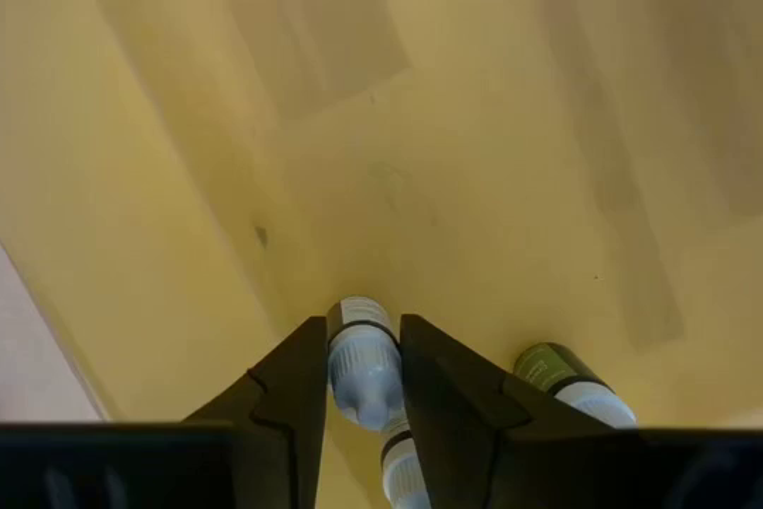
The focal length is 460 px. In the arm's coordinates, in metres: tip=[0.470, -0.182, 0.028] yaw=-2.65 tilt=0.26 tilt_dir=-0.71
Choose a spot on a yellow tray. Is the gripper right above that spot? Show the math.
Yellow tray: at (195, 156)
Spot straight below the gripper: (368, 338)
Error right in the image ≈ -0.049 m
Error up in the image ≈ 0.046 m
Image right, in the arm's axes = (cos(yaw), sin(yaw)) = (cos(-2.65), sin(-2.65)) = (-0.882, -0.472)
Image up, in the arm's axes = (-sin(yaw), cos(yaw)) = (0.472, -0.882)
Move = error right × image right + error up × image up = -0.049 × (-0.882, -0.472) + 0.046 × (0.472, -0.882) = (0.065, -0.017) m
New position = tip + move = (0.470, -0.182) + (0.065, -0.017) = (0.535, -0.199) m
Distance to move = √(0.065² + (-0.017)²) = 0.067 m
Lined up (within 0.02 m)? 0.067 ≥ 0.02, so no
